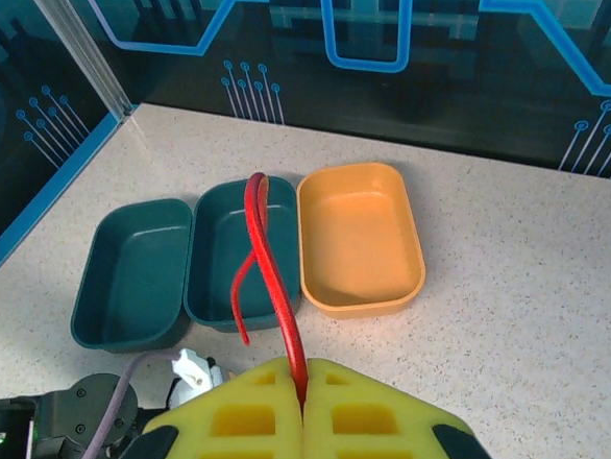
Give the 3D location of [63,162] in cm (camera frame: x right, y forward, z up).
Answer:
(-53.1, 87.7, 14.7)

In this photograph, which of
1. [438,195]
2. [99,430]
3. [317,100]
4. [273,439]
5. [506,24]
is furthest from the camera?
[317,100]

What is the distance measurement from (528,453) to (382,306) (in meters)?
0.23

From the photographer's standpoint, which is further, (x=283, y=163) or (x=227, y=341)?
(x=283, y=163)

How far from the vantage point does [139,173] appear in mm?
810

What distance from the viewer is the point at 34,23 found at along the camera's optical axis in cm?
75.4

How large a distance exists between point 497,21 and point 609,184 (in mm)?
318

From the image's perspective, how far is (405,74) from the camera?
64.0cm

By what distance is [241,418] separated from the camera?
7.2cm

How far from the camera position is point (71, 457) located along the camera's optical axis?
1.024 feet

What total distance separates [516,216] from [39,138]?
35.51 inches

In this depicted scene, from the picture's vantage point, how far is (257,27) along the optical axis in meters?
0.67

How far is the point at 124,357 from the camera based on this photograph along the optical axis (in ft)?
1.94

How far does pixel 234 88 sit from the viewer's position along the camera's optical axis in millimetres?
801

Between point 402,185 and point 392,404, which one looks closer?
point 392,404

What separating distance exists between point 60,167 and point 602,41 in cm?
97.5

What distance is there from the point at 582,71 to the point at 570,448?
464mm

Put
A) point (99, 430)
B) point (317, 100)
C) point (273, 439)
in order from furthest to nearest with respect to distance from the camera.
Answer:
1. point (317, 100)
2. point (99, 430)
3. point (273, 439)

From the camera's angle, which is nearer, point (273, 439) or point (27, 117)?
point (273, 439)

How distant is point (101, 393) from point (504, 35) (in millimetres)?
617

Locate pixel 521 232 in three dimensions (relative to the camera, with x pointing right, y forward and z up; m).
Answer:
(0.323, 0.613, -0.004)

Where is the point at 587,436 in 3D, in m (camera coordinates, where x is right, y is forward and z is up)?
(0.315, 0.458, -0.231)

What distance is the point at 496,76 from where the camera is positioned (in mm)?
588
